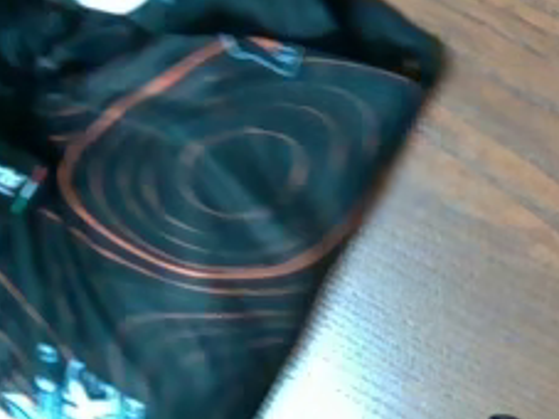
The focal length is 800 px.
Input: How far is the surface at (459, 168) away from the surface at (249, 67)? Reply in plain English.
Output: approx 3.7 inches
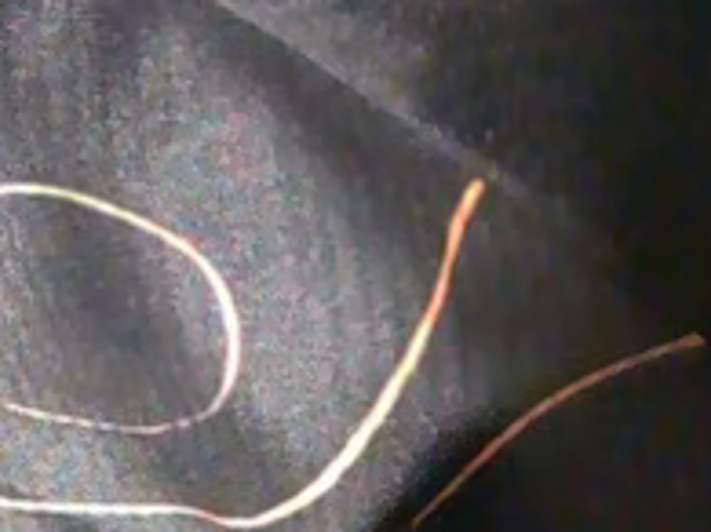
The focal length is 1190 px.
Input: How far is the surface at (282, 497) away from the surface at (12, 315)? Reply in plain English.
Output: approx 1.0 inches
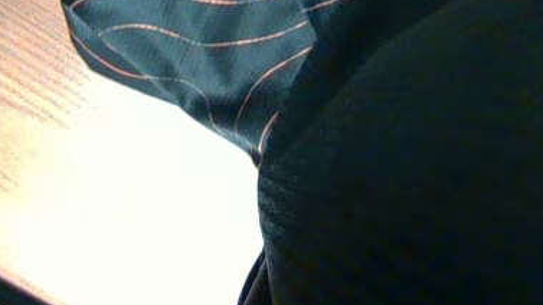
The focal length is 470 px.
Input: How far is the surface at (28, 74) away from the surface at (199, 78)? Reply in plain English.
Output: approx 4.7 inches
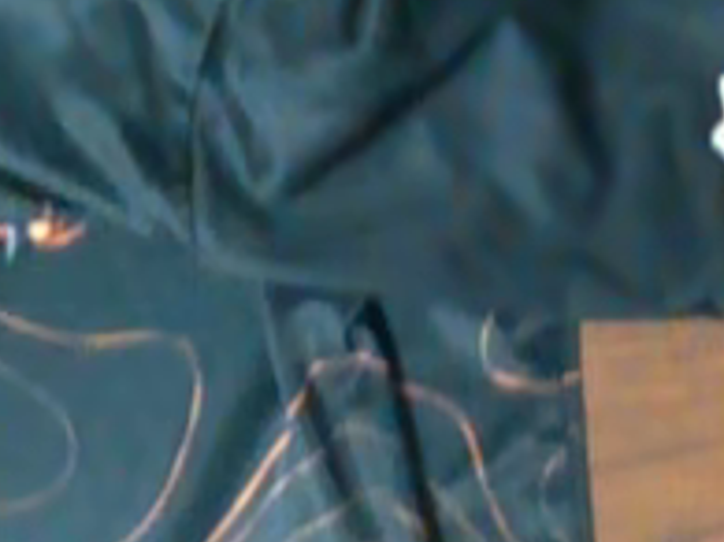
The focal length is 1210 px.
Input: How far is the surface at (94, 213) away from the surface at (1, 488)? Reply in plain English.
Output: approx 3.3 inches
